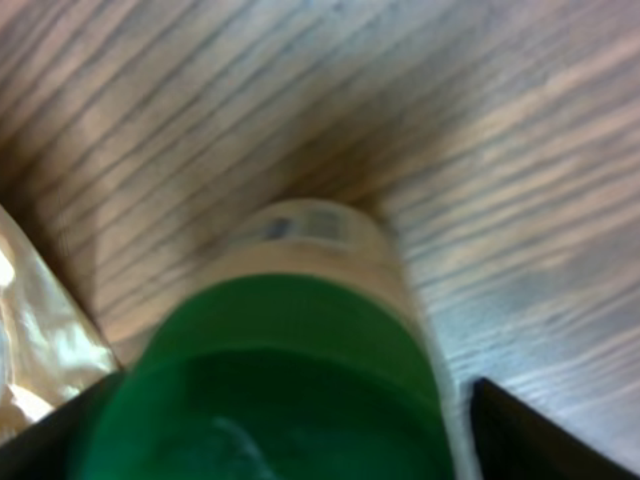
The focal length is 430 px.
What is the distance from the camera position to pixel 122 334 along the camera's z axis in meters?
0.162

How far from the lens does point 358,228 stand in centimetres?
13.2

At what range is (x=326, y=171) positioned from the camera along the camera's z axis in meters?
0.137

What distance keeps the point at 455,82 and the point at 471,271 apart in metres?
0.061

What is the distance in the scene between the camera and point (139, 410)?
6.9cm

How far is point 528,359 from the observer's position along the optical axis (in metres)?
0.156

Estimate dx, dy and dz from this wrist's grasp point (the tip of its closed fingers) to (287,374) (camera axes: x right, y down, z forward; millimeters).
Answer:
(-3, -14, -28)

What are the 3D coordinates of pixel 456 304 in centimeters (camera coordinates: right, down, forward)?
(4.7, 2.2, 15.0)

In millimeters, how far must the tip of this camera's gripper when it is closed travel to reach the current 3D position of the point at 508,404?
40

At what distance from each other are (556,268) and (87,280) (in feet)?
0.535

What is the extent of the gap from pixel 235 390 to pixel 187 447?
0.43 inches

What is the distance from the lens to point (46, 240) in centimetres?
15.1

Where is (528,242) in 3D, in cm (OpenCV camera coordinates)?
(6.8, 0.1, 14.1)

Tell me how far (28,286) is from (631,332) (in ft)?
0.631

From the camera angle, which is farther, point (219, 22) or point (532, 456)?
point (219, 22)

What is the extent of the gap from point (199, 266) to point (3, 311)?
0.058 meters

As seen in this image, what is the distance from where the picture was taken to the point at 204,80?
5.11 inches

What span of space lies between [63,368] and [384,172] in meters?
0.127

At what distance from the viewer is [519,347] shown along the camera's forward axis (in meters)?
0.154

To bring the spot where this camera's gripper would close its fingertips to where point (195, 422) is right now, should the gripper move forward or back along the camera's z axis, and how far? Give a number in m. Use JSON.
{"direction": "back", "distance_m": 0.029}

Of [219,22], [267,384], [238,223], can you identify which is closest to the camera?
[267,384]

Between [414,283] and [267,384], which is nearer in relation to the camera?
[267,384]

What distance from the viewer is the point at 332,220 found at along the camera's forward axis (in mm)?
130

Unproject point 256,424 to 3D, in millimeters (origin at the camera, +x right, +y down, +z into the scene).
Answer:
(-10, 28, 65)

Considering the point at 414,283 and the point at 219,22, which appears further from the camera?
the point at 414,283

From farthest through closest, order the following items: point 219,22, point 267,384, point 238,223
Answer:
point 238,223, point 219,22, point 267,384

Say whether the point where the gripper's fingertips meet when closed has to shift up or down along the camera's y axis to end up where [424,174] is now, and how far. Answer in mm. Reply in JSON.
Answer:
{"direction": "up", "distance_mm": 55}
